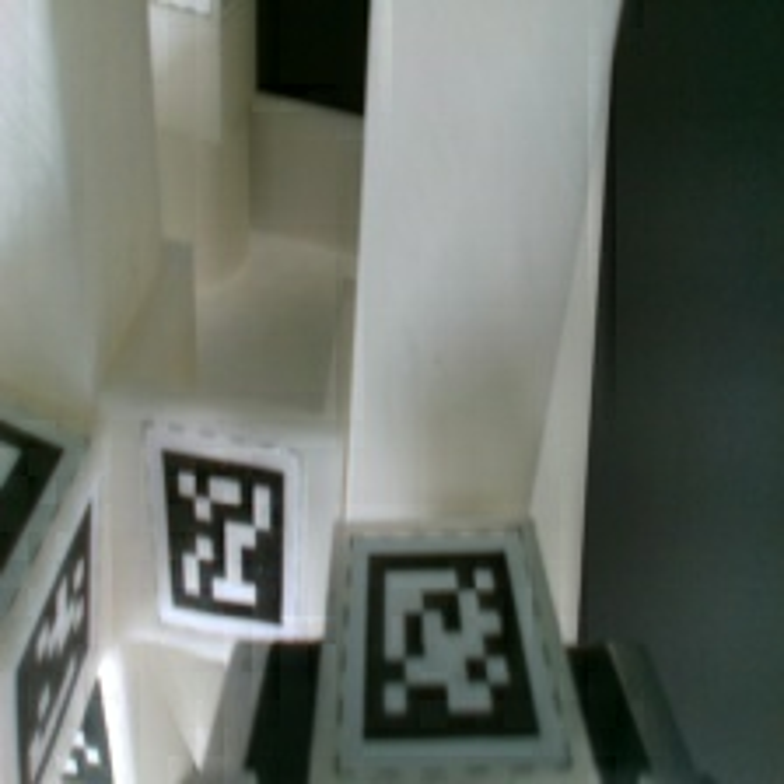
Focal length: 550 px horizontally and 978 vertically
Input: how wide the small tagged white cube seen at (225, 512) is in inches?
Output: 1 inch
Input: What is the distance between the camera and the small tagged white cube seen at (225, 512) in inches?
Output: 4 inches
